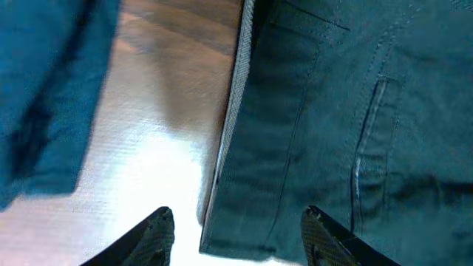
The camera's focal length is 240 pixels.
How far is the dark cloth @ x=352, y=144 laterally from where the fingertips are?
87 millimetres to the right
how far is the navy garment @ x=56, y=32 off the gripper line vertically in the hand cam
66 millimetres up
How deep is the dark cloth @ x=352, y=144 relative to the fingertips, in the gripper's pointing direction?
about 90 millimetres
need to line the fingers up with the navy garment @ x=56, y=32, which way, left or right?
left
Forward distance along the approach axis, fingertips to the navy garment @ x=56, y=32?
about 47 millimetres
